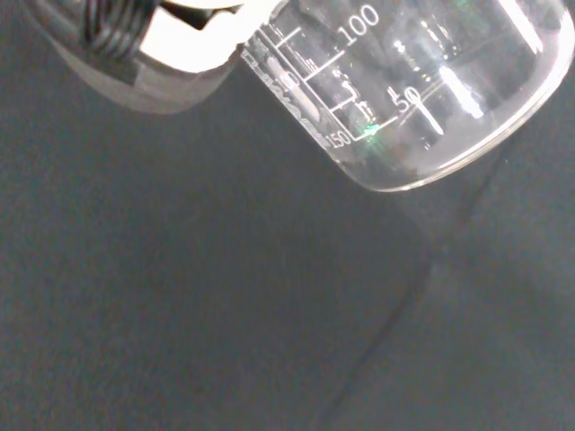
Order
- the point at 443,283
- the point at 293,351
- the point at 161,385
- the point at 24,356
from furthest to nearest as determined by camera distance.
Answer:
1. the point at 443,283
2. the point at 293,351
3. the point at 161,385
4. the point at 24,356

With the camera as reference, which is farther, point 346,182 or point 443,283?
point 443,283

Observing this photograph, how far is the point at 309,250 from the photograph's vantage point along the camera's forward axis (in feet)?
0.979

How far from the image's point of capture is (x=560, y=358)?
1.280 ft

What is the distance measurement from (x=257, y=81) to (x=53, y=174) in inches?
4.21

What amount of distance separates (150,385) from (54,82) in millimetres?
146

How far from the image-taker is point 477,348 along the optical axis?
35.5 cm

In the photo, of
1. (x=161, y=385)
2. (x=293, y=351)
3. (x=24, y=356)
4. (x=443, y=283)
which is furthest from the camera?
(x=443, y=283)

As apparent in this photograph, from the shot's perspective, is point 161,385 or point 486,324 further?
point 486,324

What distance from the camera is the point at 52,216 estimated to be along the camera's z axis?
0.242 meters

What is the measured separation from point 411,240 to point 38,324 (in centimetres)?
20.4

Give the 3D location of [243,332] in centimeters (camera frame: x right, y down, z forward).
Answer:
(-2.4, 6.0, 28.5)

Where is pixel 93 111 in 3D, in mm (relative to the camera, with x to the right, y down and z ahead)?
(-87, -47, 246)

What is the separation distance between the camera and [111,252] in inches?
9.99

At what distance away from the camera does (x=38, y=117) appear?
0.237 metres

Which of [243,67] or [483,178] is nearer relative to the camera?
[243,67]

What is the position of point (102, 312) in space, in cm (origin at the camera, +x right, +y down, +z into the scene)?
(-8.6, 4.4, 25.4)

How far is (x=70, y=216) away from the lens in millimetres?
245

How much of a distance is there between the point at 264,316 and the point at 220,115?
0.350ft

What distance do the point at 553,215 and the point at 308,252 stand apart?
0.188 meters

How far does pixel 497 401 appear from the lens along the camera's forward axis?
36.6cm

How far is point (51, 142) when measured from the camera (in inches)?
9.44

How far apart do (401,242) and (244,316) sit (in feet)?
0.342
